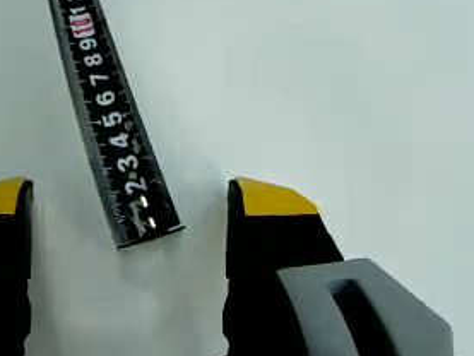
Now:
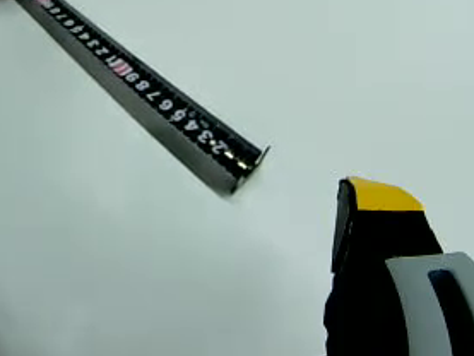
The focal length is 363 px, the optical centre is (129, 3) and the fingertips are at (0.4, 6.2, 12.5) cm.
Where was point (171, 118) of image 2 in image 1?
[100, 121]
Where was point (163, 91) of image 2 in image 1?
[112, 78]
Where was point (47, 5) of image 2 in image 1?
out of view
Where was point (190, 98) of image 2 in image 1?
[135, 101]
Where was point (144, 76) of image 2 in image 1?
[102, 47]
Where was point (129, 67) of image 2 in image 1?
[91, 29]
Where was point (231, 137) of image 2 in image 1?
[156, 181]
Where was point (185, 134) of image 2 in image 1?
[103, 150]
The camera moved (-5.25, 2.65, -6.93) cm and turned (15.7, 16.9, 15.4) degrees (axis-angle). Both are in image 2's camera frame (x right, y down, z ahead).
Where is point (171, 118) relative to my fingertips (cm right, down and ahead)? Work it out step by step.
Same point in image 1: (100, 121)
Lens distortion: small
With the camera's turn undone = (100, 121) rotated by (-15.7, -16.9, -15.4) degrees = (30, 277)
Shift in y = 277 - 118 = 159 px
Pixels from centre = 277 - 3 = 274 px
Depth = (focal length * move down - pixels from centre * move ahead) / shift = (363 * 2.65 - 274 * (-6.93)) / 159 = (961.95 - (-1898.82)) / 159 = 2860.77 / 159 = 18.0 cm
Right of the camera ~ 2.2 cm
Down from the camera ~ 6.0 cm
From the fingertips = (right, down, depth) - fingertips = (2.2, 6.0, 18.0) - (0.4, 6.2, 12.5) = (1.8, -0.2, 5.5) cm
Between the fingers? no
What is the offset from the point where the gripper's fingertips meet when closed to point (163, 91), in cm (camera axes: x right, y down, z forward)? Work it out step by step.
Same point in image 1: (112, 78)
Lens distortion: small
With the camera's turn undone = (112, 78) rotated by (-15.7, -16.9, -15.4) degrees = (32, 216)
Shift in x = 32 - 163 = -131 px
Pixels from centre = 32 - 129 = -97 px
Depth = (focal length * move right - pixels from centre * move ahead) / shift = (363 * (-5.25) - (-97) * (-6.93)) / (-131) = (-1905.75 - 672.21) / (-131) = -2577.96 / (-131) = 19.7 cm
Right of the camera = (x - centre x) * depth / focal length = (163 - 129) * 19.7 / 363 = 1.8 cm
Down from the camera = (y - centre y) * depth / focal length = (91 - 3) * 19.7 / 363 = 4.8 cm
From the fingertips = (right, down, depth) - fingertips = (1.8, 4.8, 19.7) - (0.4, 6.2, 12.5) = (1.4, -1.4, 7.2) cm
Between the fingers? no
